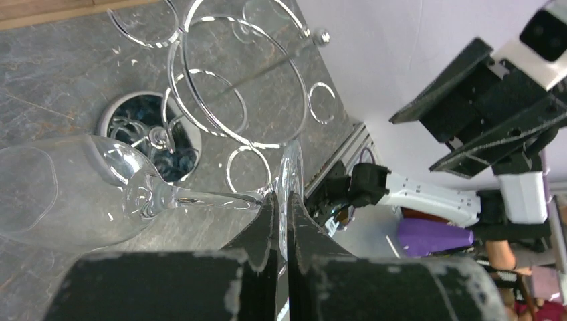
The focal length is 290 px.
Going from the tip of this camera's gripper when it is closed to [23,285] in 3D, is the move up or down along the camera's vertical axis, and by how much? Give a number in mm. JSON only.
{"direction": "down", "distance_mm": 110}

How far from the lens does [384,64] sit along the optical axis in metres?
0.776

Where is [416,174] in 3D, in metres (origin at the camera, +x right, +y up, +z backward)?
(0.402, -0.041, -0.908)

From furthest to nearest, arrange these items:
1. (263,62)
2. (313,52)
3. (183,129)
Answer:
(313,52)
(263,62)
(183,129)

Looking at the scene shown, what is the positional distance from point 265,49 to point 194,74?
208 millimetres

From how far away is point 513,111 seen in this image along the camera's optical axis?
281 mm

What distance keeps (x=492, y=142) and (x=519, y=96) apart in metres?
0.060

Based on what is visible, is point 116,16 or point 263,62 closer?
point 116,16

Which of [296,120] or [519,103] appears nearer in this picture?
[519,103]

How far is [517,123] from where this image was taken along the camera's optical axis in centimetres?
26.2

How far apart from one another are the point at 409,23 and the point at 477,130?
1.629 feet

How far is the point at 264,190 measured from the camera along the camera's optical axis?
557 mm

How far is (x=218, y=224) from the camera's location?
1.563ft

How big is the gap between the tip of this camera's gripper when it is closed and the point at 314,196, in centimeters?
51.8

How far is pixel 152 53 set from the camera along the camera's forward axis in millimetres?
445

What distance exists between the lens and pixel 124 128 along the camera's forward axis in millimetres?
378

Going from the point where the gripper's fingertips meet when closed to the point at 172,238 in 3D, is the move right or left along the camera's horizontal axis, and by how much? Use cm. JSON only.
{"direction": "left", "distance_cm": 16.5}

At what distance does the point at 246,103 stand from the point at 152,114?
198 mm

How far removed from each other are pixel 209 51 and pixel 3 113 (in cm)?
30.7

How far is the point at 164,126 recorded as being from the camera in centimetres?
41.8

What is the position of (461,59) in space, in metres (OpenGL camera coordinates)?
(0.177, 0.105, -0.294)

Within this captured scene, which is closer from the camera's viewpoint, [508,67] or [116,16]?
[508,67]

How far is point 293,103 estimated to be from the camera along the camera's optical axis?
0.674 meters

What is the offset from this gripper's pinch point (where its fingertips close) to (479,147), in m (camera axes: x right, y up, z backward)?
(0.178, 0.032, -0.115)

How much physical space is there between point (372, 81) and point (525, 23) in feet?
1.122

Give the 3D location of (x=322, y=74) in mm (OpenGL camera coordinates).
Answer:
(93, 237, -787)

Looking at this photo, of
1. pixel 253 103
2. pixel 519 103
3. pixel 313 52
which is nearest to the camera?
pixel 519 103
